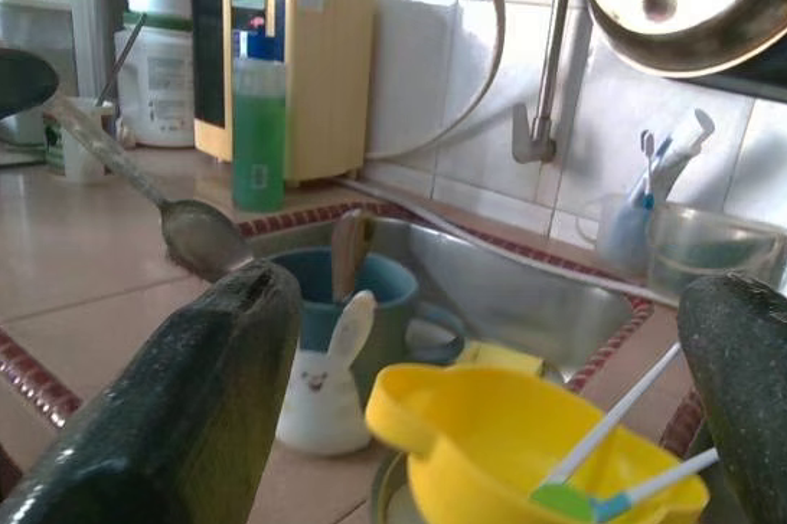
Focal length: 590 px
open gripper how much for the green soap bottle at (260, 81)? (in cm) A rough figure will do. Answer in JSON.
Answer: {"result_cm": 6}
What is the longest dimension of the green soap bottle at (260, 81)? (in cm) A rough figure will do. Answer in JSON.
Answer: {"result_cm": 17}
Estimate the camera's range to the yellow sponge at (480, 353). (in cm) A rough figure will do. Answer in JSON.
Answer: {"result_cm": 70}
